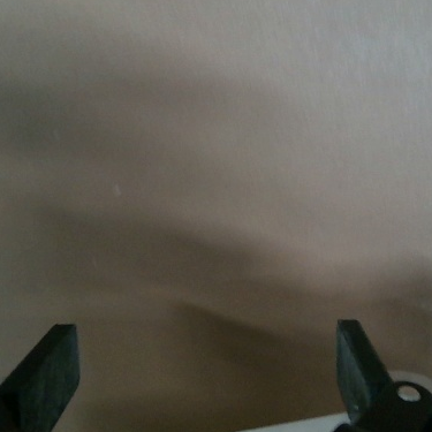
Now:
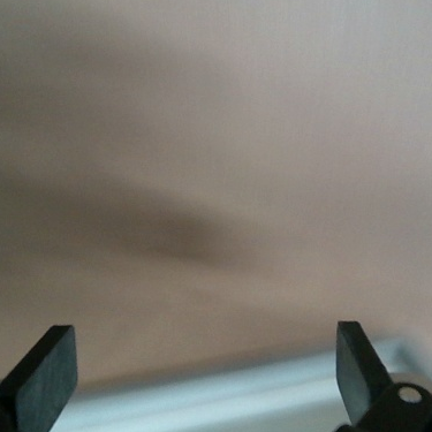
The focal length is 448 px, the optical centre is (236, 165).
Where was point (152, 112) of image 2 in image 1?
[295, 303]
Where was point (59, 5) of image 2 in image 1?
[213, 215]
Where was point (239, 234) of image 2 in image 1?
hidden
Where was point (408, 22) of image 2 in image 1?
out of view
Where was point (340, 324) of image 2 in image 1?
on the gripper
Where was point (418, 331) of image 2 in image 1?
out of view
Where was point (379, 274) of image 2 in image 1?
out of view
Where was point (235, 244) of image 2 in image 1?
hidden
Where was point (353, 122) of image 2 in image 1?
out of view
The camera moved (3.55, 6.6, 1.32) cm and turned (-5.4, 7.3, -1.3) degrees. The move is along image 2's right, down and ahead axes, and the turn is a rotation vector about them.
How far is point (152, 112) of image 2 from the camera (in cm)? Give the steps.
Same point in image 1: (295, 303)
Lens distortion: small
With the camera's turn undone = (295, 303) rotated by (5.4, -7.3, 1.3) degrees = (234, 258)
Disparity in y = 258 - 112 = 146 px
Pixels from centre = 258 - 165 = 93 px
Depth = (focal length × move down - pixels from centre × move ahead) / disparity = (448 × 6.6 - 93 × 1.32) / 146 = (2956.8 - 122.76) / 146 = 2834.04 / 146 = 19.4 cm
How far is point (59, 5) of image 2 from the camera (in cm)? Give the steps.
Same point in image 1: (213, 215)
Lens distortion: small
With the camera's turn undone = (213, 215) rotated by (5.4, -7.3, 1.3) degrees = (155, 172)
Disparity in y = 172 - 5 = 167 px
Pixels from centre = 172 - 165 = 7 px
Depth = (focal length × move down - pixels from centre × move ahead) / disparity = (448 × 6.6 - 7 × 1.32) / 167 = (2956.8 - 9.24) / 167 = 2947.56 / 167 = 17.7 cm
